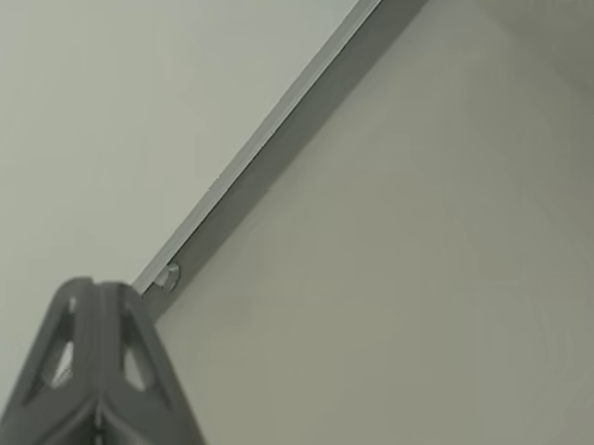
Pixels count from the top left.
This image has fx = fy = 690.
what depth is the spot at (434, 16) at
Measure in meters. Roughly is fine.
Answer:
0.74 metres
How far apart, point to point, are the spot at (434, 16) and the spot at (537, 327)? Measure in meters. Roughly is fine.
Answer:
0.33 metres
the spot at (549, 44) further than 0.2 metres from cam
(yes/no)
Answer:
yes
does the spot at (236, 353) exceed 2 metres in distance from the camera
(yes/no)
Answer:
no
